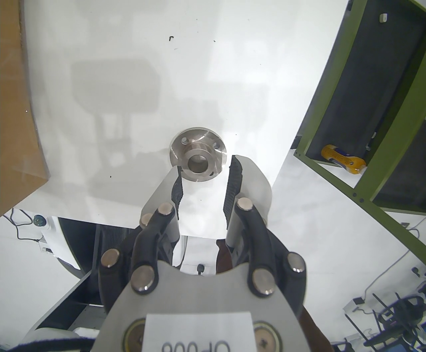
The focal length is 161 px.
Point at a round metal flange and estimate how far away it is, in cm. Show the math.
Location: (198, 159)
Edge pixels: (179, 133), (217, 174)
Size in pixels = √((217 - 179)² + (174 - 133)²) = 56 px
True size ≈ 5.5 cm
Distance from the camera = focal length × true size / size in pixels = 161 × 5.5 / 56 = 15.8 cm
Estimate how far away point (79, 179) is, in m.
0.177
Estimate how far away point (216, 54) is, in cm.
12.2
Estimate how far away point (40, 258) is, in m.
1.193
